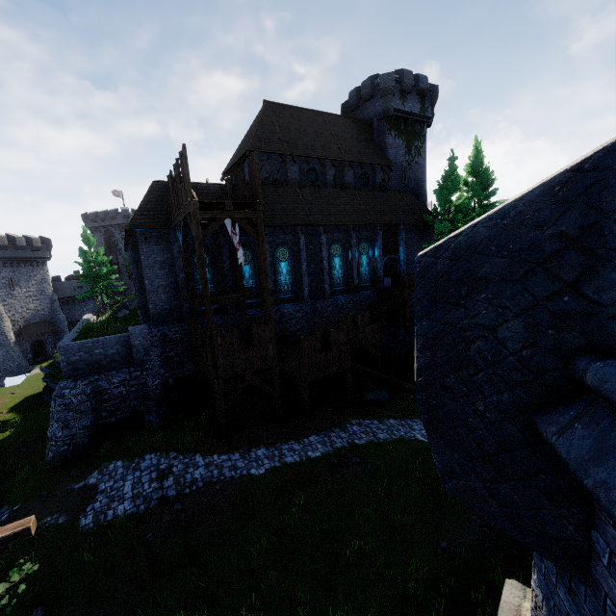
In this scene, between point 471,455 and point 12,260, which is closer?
point 471,455

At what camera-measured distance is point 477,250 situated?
184 centimetres

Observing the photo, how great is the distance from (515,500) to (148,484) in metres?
14.3

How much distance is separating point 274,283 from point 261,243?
8.40 m

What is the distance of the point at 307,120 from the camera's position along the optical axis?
28.7 meters

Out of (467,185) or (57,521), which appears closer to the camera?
(57,521)

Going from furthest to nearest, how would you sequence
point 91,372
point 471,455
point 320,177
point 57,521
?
point 320,177
point 91,372
point 57,521
point 471,455

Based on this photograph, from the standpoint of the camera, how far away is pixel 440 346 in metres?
2.17

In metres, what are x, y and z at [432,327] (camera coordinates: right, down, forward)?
(0.89, 0.14, 2.20)

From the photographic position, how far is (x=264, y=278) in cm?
1516

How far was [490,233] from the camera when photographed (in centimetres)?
177

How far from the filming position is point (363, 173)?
30172 mm

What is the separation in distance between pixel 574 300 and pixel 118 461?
56.7 feet

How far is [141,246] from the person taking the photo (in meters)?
18.5

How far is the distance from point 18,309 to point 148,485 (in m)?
43.8

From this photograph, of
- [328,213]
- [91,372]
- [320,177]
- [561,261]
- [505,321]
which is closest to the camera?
[561,261]

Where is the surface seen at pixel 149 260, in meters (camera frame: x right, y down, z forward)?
(-9.66, -2.91, 18.80)

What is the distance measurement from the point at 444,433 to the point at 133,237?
72.3 ft

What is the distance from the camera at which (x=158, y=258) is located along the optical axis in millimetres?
19031

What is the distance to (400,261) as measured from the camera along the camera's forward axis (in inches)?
1160

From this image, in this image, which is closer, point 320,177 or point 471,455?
point 471,455

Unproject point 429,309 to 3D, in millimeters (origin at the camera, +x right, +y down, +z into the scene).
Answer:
(870, 10, 2201)

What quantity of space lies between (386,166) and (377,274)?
39.4 feet
